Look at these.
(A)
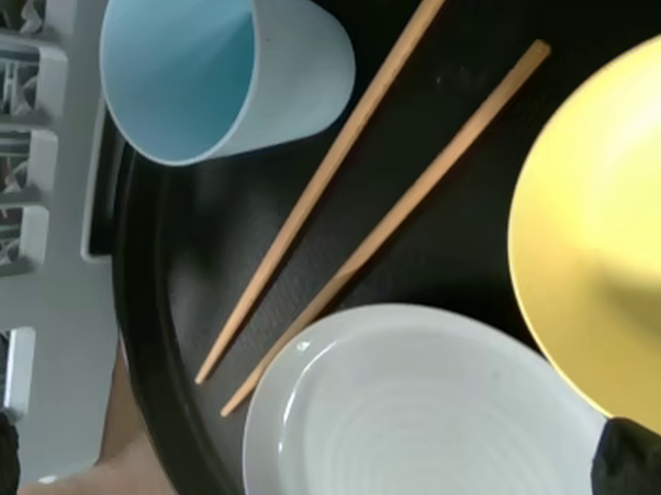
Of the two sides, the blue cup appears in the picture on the left.
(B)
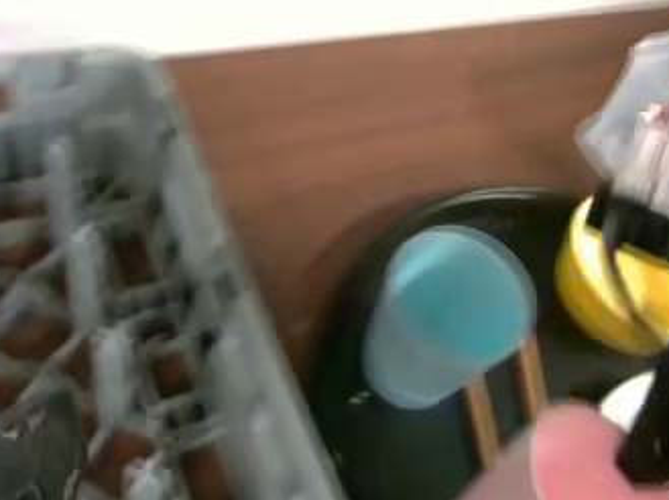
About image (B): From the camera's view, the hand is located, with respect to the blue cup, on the left.
